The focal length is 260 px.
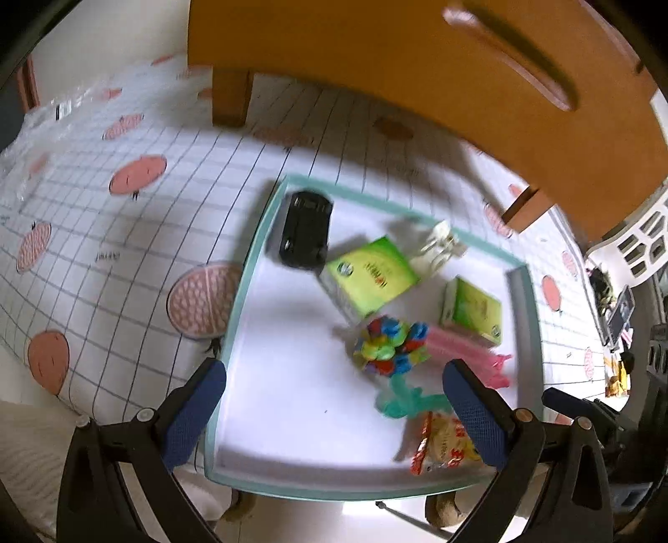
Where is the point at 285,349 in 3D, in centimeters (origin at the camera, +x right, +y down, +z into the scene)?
(-3.2, 4.3, 17.1)

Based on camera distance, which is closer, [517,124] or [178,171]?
[517,124]

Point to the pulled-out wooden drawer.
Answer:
(418, 71)

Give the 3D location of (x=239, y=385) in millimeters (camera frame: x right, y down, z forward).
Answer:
(-62, 65, 153)

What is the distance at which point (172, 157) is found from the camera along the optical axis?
216 millimetres

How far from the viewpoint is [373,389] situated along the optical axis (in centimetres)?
17.4

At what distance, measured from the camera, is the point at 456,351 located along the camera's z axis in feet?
0.582

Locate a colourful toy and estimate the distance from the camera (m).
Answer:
(390, 343), 0.155 m

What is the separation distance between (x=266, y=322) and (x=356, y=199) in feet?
0.428

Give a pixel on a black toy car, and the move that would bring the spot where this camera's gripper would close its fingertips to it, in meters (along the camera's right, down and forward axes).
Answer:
(305, 230), offset (-0.020, -0.076, 0.054)

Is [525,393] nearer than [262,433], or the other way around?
[262,433]

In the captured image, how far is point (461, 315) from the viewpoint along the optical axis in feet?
0.629

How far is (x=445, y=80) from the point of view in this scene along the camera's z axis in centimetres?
9.5

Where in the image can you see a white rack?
(643, 242)

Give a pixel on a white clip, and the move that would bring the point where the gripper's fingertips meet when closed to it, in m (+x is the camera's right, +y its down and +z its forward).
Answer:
(441, 247), offset (0.089, -0.067, 0.065)

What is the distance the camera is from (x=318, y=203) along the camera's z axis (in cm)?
19.9

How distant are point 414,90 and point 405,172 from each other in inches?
7.66

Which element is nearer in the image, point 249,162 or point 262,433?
point 262,433

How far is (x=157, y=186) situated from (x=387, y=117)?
360 millimetres

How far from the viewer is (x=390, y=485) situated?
142 millimetres

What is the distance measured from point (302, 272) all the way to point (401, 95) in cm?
14.4

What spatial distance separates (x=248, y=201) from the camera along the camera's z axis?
0.215 metres
